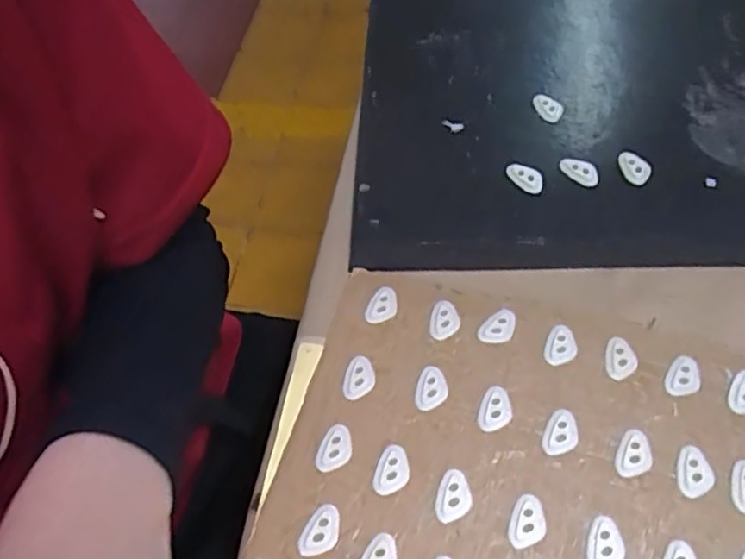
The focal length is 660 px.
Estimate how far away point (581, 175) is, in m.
0.41
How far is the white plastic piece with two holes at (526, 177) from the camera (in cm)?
41.4
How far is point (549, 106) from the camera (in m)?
0.45
